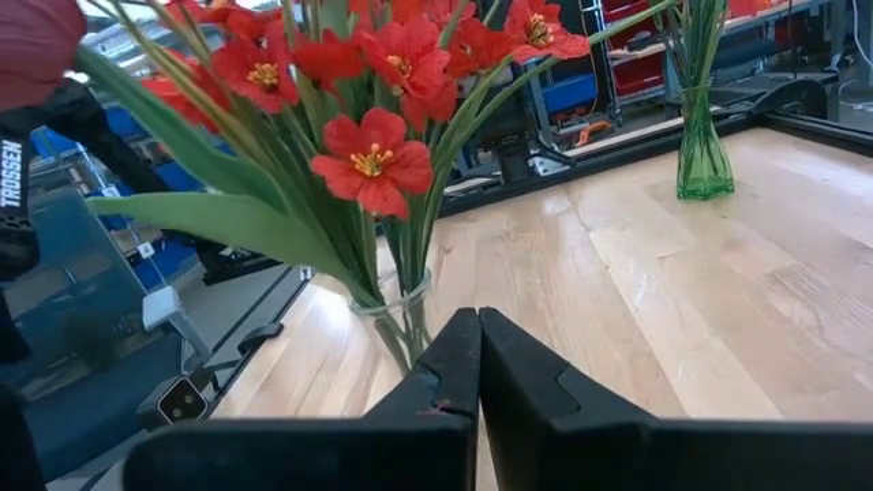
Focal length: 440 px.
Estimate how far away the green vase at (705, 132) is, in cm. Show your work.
Actual size ≈ 12.6 cm
Edges: (705, 86), (705, 199)
Apparent size = 199 − 86 = 113 px
Distance from the camera = focal length × actual size ÷ apparent size = 440 × 12.6 ÷ 113 = 49.1 cm
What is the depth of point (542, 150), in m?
0.81
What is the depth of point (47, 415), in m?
1.32
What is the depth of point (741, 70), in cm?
340.3
